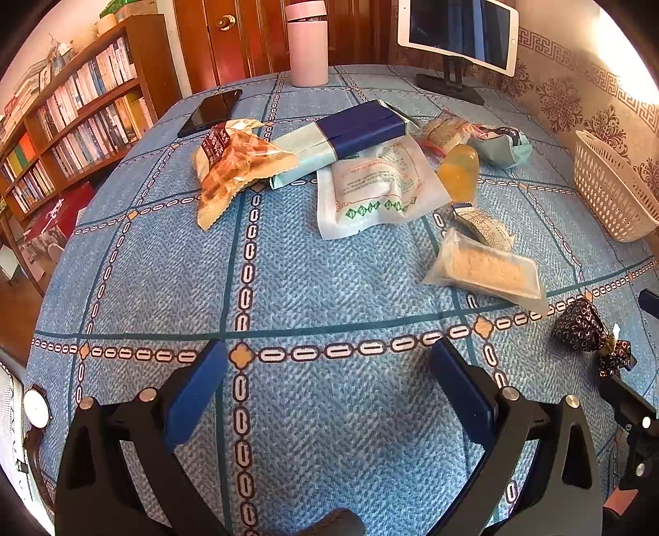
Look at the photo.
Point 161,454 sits 40 mm from the camera.
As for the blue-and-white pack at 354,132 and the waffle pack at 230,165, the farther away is the blue-and-white pack.
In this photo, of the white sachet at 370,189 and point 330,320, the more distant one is the white sachet at 370,189.
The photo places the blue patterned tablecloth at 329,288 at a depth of 134 mm.
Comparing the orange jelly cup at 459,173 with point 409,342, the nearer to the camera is point 409,342.
